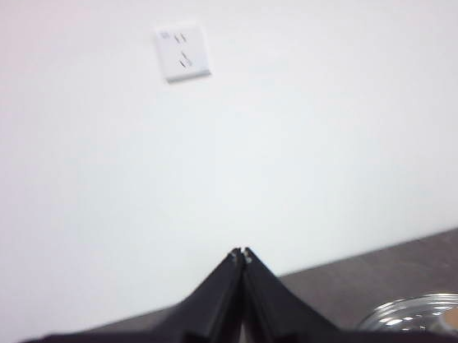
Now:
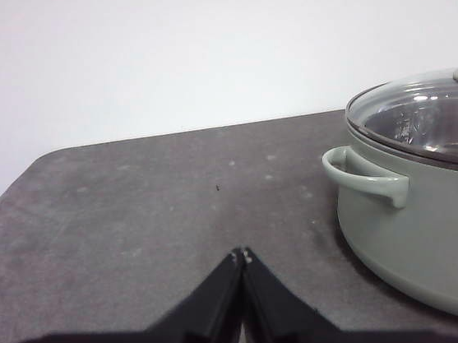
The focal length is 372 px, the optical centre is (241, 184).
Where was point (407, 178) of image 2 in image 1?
out of view
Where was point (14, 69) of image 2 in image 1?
[28, 269]
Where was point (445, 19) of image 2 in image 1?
[404, 177]
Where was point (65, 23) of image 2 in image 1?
[76, 225]
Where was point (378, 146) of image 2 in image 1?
out of view
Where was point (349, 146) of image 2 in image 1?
out of view
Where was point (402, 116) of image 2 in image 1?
hidden
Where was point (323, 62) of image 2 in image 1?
[306, 223]
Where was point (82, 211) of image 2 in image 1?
out of view
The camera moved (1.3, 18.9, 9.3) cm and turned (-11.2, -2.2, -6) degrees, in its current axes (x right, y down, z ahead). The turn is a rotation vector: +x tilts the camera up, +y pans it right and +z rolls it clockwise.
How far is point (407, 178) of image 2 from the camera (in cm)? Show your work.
Same point in image 1: out of view, so can't triangulate
Depth: about 25.8 cm
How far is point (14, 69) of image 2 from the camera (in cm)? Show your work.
Same point in image 1: (28, 269)
Lens distortion: small
Without the rotation = (28, 269) rotated by (11.2, 2.2, 6) degrees = (47, 173)
Shift in y = 173 - 69 = 104 px
Pixels from centre = 173 - 184 = -11 px
Depth = (focal length * move down - pixels from centre * move ahead) / shift = (372 * 18.9 - (-11) * 9.3) / 104 = (7030.8 - (-102.3)) / 104 = 7133.1 / 104 = 68.6 cm
